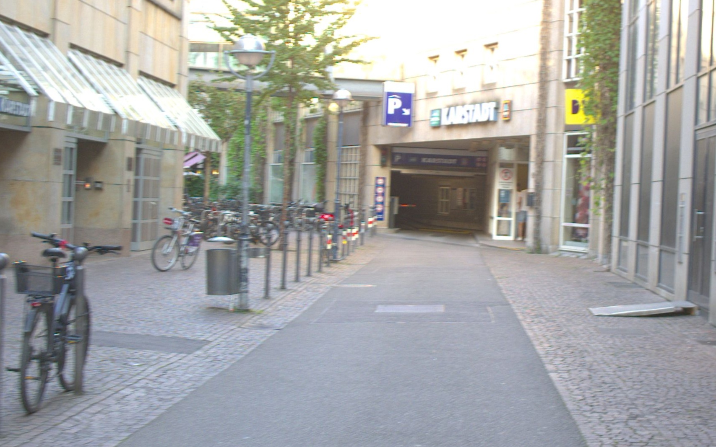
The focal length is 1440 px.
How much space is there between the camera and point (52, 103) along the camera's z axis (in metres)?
23.8

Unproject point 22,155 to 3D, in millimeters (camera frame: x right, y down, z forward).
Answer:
(-5577, -1129, 23817)

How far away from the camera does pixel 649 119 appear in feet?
84.3

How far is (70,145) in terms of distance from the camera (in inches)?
946

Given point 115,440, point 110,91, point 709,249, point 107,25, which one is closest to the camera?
point 115,440

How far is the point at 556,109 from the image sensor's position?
38.9 m

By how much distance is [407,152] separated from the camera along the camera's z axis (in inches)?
2103

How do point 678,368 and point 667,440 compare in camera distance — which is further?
point 678,368

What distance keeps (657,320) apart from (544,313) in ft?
5.01

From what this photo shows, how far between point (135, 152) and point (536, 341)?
50.5 ft

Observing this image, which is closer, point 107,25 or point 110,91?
point 110,91

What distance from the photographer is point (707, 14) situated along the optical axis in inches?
770

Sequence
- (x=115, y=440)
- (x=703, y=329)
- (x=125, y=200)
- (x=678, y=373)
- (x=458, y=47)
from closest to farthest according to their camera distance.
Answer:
1. (x=115, y=440)
2. (x=678, y=373)
3. (x=703, y=329)
4. (x=125, y=200)
5. (x=458, y=47)

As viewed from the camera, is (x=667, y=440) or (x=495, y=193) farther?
(x=495, y=193)

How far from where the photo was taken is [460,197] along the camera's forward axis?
59.2 metres

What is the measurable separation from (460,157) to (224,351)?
130 ft

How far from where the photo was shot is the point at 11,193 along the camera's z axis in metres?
23.8

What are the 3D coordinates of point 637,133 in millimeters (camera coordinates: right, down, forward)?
(5462, -1738, 28100)

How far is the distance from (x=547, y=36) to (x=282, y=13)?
25.6ft

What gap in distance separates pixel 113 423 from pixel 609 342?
24.1 ft

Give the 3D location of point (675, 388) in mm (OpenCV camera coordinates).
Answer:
(2589, 1337, 11747)

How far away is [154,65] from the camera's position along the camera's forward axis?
99.1 feet

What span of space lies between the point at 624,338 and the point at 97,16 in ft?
44.0
